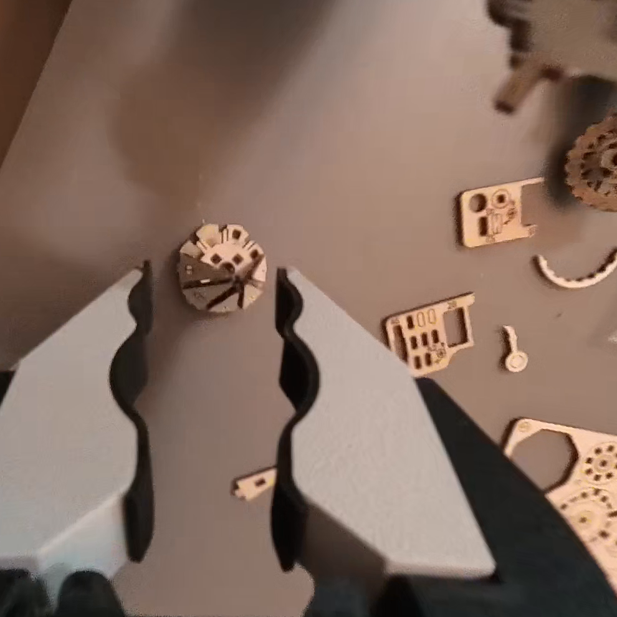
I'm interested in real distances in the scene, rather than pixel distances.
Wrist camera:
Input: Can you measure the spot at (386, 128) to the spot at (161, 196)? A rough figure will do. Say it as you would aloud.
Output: Nine centimetres
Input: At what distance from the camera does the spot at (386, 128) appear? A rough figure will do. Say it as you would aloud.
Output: Twenty centimetres
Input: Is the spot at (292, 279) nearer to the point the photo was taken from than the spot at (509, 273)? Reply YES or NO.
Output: YES
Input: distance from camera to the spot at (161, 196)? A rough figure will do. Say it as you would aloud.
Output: Eighteen centimetres
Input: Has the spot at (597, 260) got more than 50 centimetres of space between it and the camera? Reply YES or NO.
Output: NO
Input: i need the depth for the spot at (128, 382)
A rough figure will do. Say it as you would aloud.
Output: Ten centimetres
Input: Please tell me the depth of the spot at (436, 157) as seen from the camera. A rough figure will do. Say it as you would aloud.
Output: Twenty centimetres
